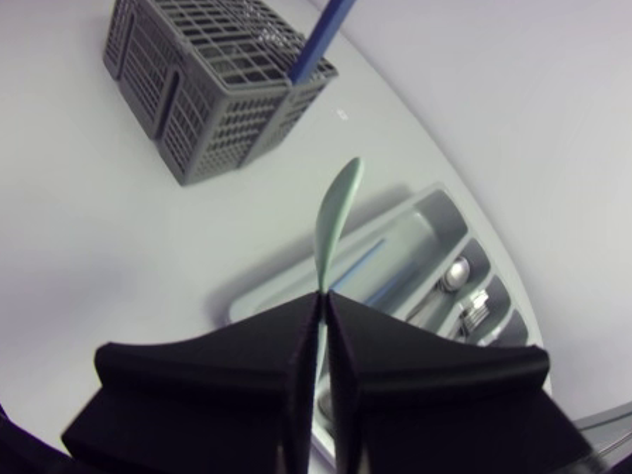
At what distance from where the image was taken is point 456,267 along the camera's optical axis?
418mm

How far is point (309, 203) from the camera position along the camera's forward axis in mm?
356

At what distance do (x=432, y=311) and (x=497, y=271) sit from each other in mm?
132

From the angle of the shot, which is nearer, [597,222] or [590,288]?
[597,222]

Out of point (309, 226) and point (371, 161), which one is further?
point (371, 161)

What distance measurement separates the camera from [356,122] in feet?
1.65

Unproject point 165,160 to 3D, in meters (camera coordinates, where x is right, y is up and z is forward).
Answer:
(-0.140, 0.069, 0.270)

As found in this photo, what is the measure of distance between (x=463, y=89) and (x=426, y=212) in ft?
1.11

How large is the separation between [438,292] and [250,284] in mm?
256

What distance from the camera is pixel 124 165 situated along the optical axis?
0.815 feet

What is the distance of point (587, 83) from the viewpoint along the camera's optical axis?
0.40m

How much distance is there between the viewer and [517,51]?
47.2 cm

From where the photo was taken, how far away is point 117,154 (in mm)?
248

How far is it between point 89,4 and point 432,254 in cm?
63.8

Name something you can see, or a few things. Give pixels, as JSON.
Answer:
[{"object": "pale green spoon", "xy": [339, 225]}]

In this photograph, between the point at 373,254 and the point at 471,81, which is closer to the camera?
the point at 373,254

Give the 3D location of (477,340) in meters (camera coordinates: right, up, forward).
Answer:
(0.214, -0.142, 0.375)

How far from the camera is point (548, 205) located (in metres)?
0.55
